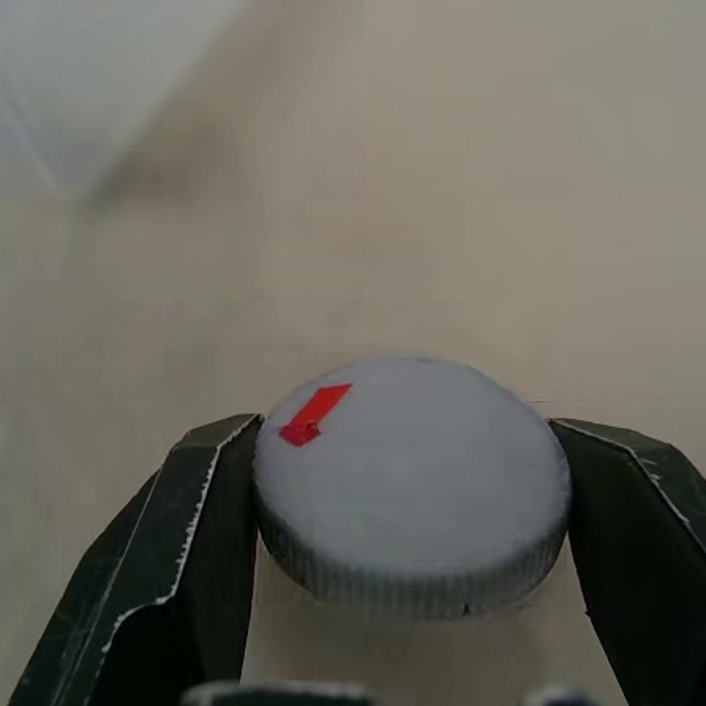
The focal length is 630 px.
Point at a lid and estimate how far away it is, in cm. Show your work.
Position in the image: (408, 480)
Endpoints: (256, 488), (570, 488)
Size in pixels = 570 − 256 = 314 px
Real size ≈ 4.4 cm
Distance from the camera = focal length × real size ÷ size in pixels = 630 × 4.4 ÷ 314 = 8.8 cm
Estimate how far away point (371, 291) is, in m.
0.135
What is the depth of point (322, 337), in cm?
13.0
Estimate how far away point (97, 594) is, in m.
0.060
